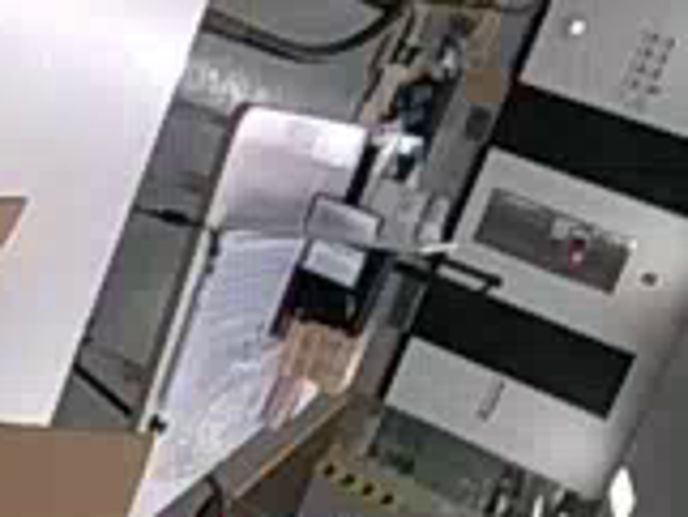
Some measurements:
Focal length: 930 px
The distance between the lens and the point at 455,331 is 1071.9cm.
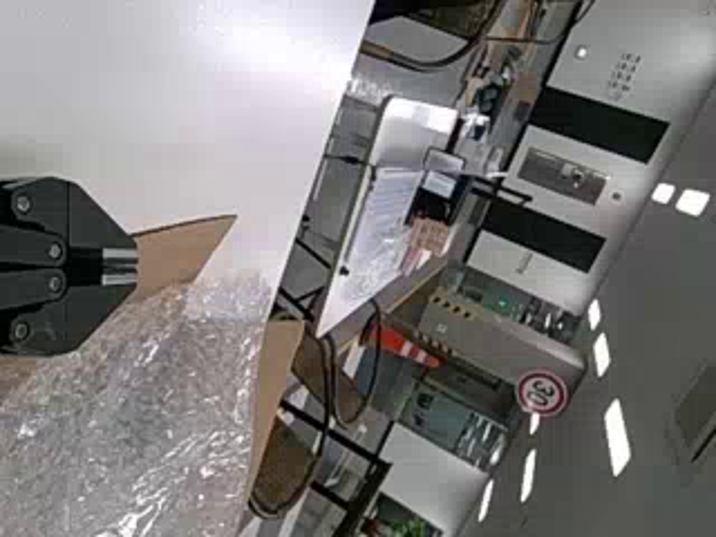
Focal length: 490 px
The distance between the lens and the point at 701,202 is 617.1cm.
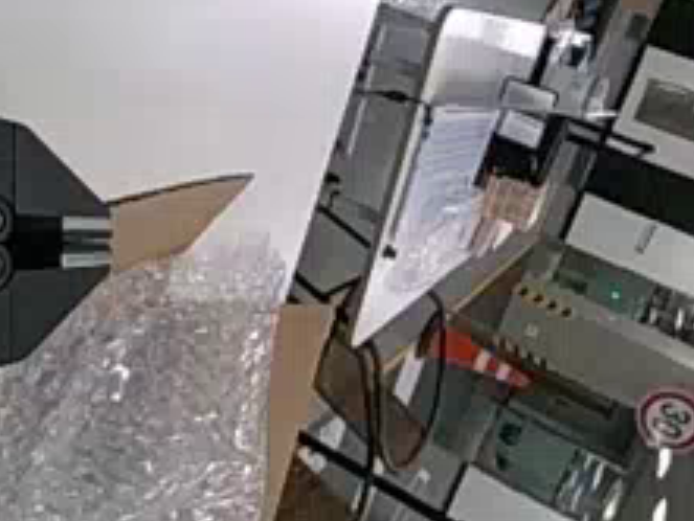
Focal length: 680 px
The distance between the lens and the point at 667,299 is 993.4cm.
